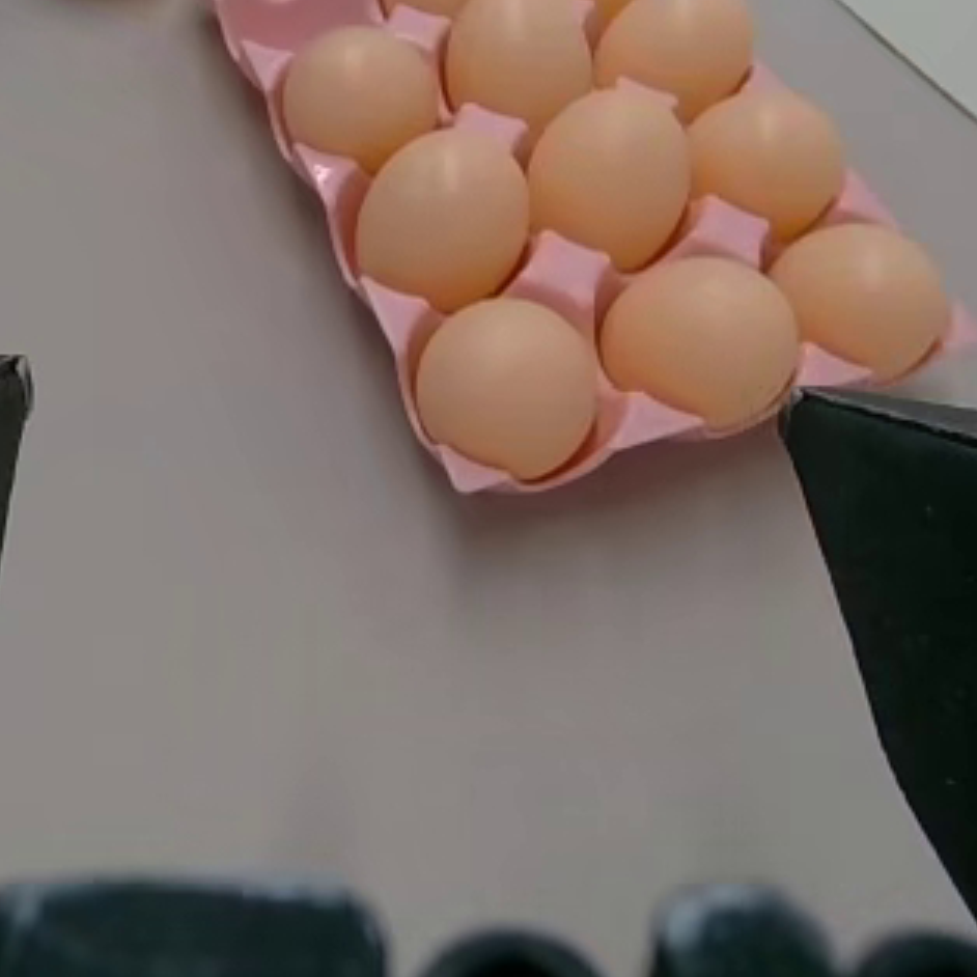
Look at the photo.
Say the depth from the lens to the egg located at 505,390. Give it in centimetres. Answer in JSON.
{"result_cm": 25.3}
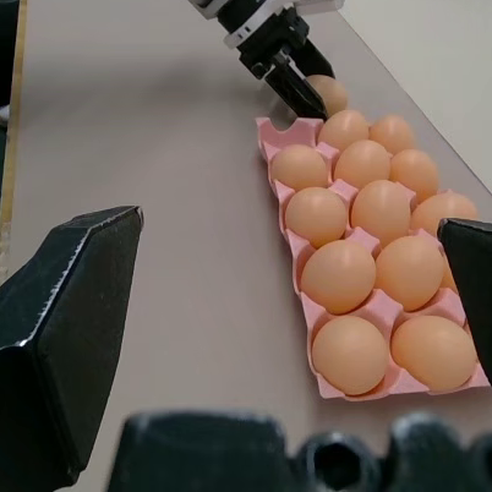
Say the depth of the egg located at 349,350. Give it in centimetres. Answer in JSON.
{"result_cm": 23.9}
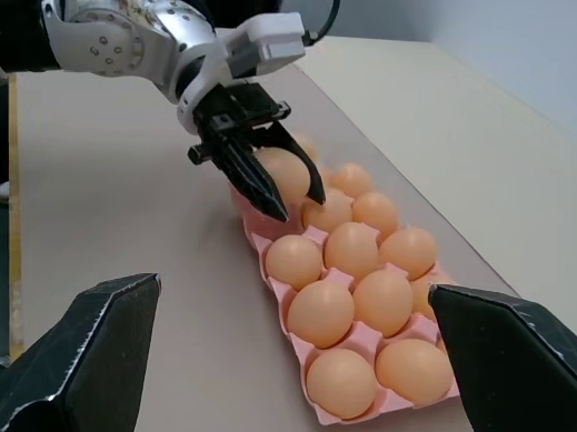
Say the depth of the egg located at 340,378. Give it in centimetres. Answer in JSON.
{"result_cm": 24.2}
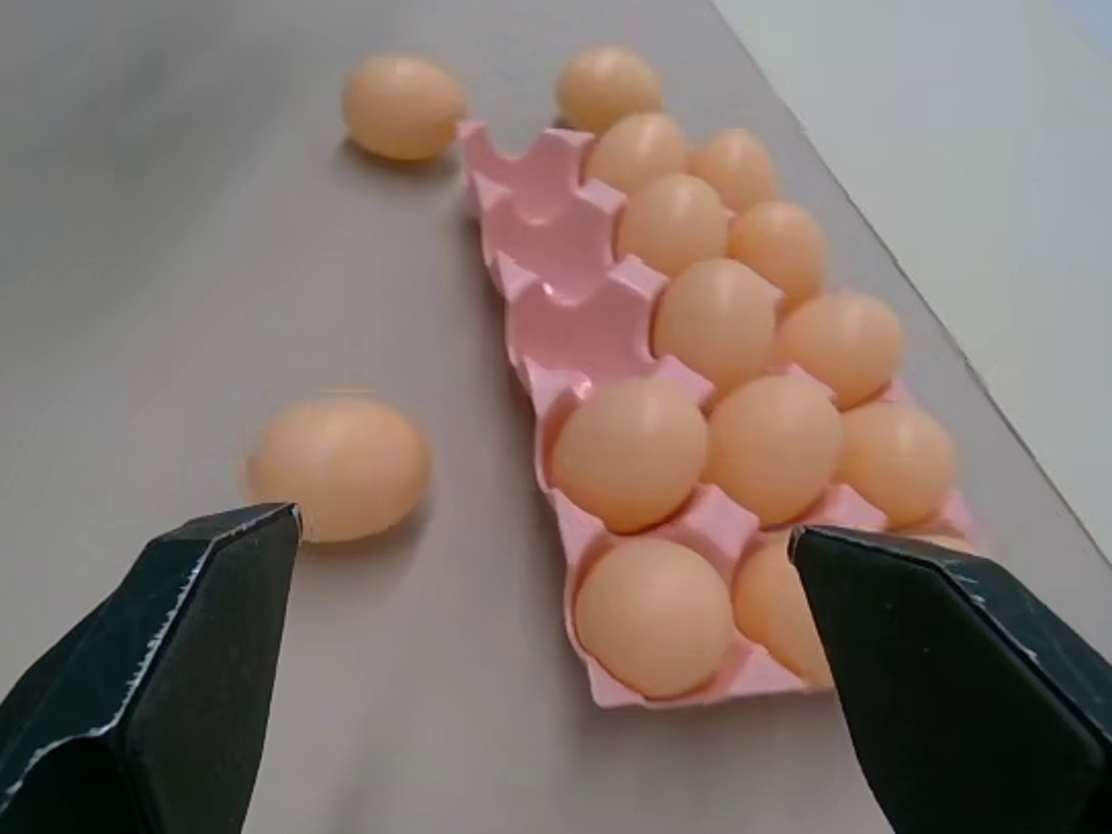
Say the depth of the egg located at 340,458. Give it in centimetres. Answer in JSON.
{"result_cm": 20.5}
